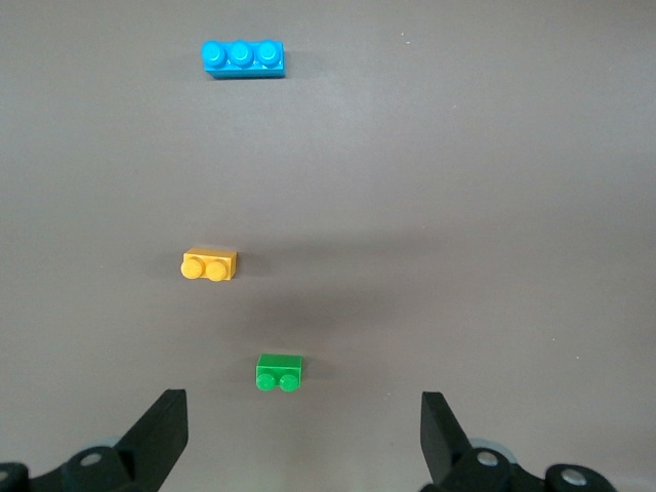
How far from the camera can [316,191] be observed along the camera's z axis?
1.788 ft

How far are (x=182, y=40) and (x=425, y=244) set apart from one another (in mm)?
417

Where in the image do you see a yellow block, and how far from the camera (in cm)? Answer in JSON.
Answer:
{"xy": [211, 264], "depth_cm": 51.7}

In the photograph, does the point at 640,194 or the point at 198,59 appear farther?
the point at 640,194

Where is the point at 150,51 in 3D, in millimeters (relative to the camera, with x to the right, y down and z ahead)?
(-228, -250, 496)

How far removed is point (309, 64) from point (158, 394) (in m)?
0.525

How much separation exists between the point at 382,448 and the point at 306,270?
1.066ft

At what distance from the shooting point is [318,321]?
0.588 m

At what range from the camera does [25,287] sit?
1.829 feet

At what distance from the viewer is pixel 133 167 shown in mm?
527

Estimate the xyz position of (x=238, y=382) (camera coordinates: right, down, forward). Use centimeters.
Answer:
(-14.2, 20.2, 60.5)

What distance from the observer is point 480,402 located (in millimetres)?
630

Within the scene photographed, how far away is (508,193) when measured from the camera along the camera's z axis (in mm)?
556

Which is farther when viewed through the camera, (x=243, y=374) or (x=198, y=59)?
(x=243, y=374)

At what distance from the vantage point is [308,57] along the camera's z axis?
0.506 m

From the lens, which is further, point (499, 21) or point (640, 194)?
point (640, 194)

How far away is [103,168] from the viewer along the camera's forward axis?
526mm

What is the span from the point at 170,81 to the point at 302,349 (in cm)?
41.0
